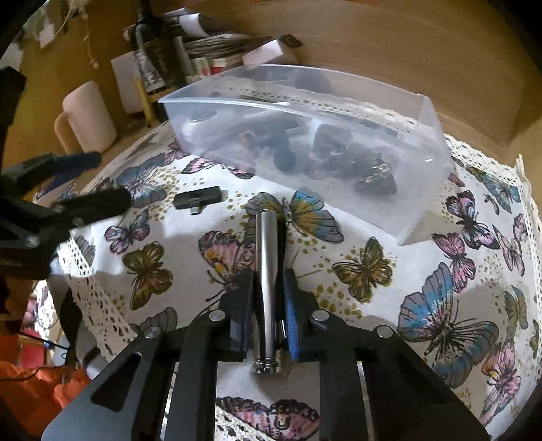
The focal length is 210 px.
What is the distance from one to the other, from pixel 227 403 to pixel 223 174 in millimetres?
182

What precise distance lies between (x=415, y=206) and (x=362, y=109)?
0.219 meters

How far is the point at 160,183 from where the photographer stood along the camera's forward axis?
19.7 centimetres

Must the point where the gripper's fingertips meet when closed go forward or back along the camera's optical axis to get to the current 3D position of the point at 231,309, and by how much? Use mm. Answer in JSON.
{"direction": "back", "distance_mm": 50}

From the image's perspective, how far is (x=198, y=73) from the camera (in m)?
0.283

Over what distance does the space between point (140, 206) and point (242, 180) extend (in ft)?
0.342

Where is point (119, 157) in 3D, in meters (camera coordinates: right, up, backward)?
(-0.227, 0.105, -0.254)

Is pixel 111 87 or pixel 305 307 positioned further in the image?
pixel 111 87

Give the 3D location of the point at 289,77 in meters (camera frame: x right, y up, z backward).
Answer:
(0.032, 0.204, -0.237)

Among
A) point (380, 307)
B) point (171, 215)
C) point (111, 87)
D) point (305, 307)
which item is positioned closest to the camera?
point (305, 307)

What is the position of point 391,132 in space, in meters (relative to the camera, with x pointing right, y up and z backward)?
(0.169, 0.124, -0.225)

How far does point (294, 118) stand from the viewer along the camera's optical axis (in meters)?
0.116

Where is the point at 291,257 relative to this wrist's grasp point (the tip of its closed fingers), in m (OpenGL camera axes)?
(0.016, 0.015, -0.005)

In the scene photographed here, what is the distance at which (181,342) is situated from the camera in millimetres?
64

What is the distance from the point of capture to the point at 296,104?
280 millimetres

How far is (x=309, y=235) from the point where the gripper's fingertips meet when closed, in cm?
4.4

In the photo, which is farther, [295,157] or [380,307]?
[295,157]

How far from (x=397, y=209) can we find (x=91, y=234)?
27.3cm

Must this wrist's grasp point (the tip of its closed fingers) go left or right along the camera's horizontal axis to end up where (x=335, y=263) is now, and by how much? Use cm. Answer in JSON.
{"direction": "right", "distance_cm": 4.4}

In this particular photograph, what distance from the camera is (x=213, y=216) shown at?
0.163 meters

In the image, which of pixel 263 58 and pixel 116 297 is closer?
pixel 116 297

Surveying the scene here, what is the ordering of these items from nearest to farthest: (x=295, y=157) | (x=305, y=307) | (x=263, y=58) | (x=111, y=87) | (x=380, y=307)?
(x=305, y=307)
(x=380, y=307)
(x=295, y=157)
(x=263, y=58)
(x=111, y=87)

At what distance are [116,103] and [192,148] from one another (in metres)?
0.322

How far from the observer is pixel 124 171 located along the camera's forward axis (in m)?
0.221

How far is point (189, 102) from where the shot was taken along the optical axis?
0.153m

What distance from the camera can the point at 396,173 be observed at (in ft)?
0.331

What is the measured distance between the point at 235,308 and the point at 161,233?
10.8 cm
